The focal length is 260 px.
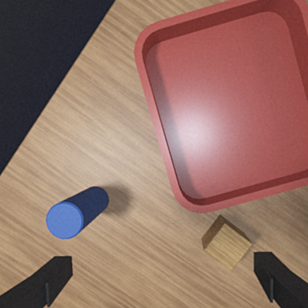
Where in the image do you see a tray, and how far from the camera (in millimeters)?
(239, 100), 267 millimeters

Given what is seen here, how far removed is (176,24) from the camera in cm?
24.2

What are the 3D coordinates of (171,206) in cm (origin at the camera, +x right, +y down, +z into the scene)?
(1.9, 5.7, 28.2)

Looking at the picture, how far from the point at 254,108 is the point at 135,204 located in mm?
163

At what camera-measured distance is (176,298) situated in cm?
28.6

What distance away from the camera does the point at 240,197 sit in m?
0.24

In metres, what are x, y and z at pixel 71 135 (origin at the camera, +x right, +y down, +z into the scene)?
(-0.088, -0.019, 0.289)

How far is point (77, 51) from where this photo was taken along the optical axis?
0.96 metres

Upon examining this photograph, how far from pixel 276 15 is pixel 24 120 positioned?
894mm

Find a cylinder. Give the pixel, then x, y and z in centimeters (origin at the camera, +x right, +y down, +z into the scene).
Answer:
(77, 212), at (-6.0, 4.6, 21.1)

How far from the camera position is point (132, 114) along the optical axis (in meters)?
0.28

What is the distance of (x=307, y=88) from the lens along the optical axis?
0.829ft

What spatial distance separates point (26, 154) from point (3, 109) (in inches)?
24.40

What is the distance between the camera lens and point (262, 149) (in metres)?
0.27

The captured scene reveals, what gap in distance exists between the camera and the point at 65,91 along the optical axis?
287 mm

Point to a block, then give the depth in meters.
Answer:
[225, 242], 0.244 meters

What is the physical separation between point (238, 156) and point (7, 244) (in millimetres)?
269
